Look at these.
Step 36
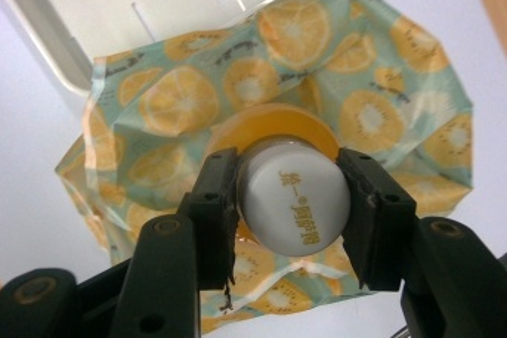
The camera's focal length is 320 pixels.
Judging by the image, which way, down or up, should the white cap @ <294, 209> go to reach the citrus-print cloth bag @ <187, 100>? up
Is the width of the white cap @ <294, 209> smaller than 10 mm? no
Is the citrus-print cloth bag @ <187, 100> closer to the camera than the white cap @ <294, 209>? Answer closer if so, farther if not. farther
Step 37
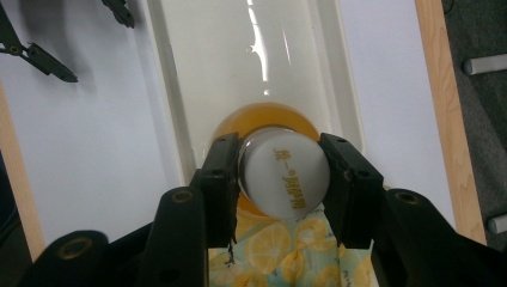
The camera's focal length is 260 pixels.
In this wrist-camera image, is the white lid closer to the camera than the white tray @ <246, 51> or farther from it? closer
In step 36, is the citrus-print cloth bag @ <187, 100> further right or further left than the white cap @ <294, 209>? left
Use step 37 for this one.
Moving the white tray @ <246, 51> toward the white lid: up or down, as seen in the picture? down
